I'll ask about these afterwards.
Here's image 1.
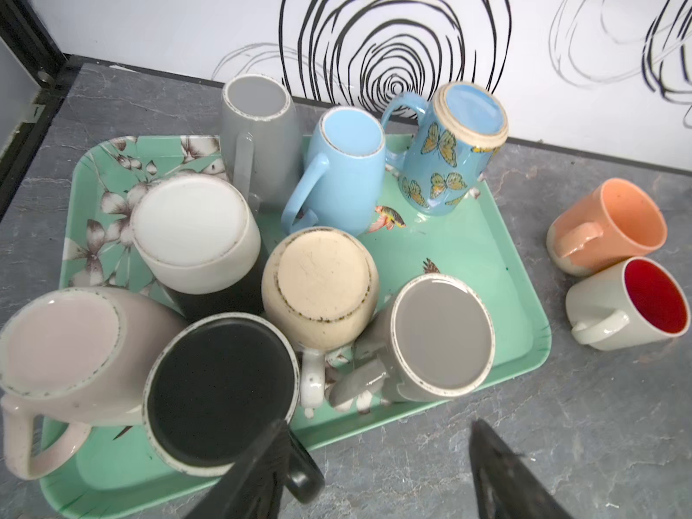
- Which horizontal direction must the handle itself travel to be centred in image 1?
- right
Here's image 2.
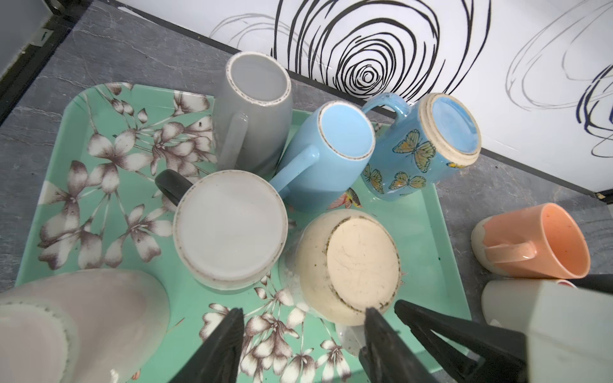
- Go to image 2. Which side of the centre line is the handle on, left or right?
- left
